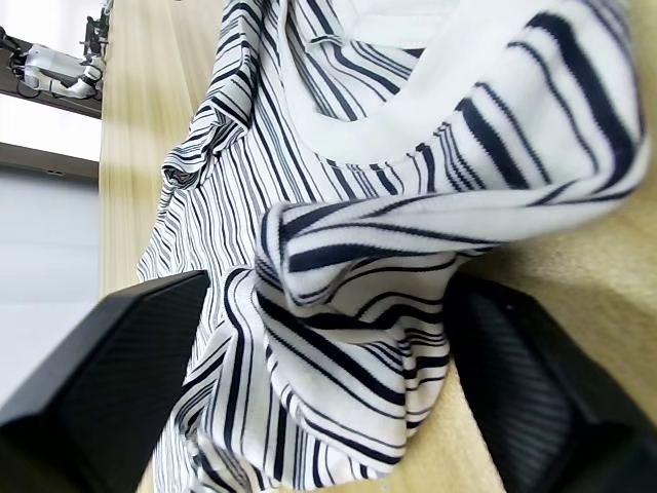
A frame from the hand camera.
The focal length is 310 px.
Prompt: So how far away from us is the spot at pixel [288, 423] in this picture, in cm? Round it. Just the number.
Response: 12

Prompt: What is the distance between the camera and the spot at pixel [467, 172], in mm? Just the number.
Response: 82

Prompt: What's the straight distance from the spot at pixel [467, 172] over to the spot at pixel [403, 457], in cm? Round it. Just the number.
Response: 9

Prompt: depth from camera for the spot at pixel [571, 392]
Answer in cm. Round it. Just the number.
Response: 5

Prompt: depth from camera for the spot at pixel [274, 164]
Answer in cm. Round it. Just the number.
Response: 16

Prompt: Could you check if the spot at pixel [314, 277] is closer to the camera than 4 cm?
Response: no

